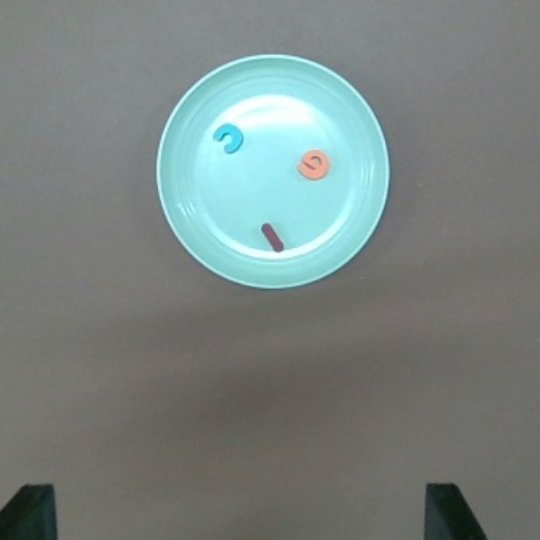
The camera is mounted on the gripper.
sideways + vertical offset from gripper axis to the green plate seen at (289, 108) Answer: right by 1.6 cm; up by 16.0 cm
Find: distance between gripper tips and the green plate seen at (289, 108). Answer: 42.2 cm
